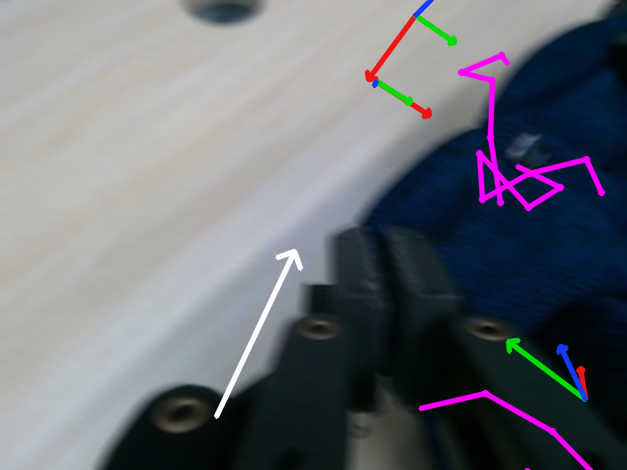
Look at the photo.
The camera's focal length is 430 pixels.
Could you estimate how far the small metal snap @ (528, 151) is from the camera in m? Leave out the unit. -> 0.110
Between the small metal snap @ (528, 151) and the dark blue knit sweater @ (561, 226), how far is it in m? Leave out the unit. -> 0.023
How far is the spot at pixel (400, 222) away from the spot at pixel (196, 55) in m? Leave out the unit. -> 0.200
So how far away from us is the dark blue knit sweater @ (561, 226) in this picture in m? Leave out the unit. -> 0.099
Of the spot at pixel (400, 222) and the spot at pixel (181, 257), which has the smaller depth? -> spot at pixel (400, 222)
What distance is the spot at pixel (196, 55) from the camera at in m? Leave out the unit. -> 0.252
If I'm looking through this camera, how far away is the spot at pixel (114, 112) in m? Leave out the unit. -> 0.229
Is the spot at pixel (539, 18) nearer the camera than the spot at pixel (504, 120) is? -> no
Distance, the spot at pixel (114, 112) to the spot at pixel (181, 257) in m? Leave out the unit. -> 0.094
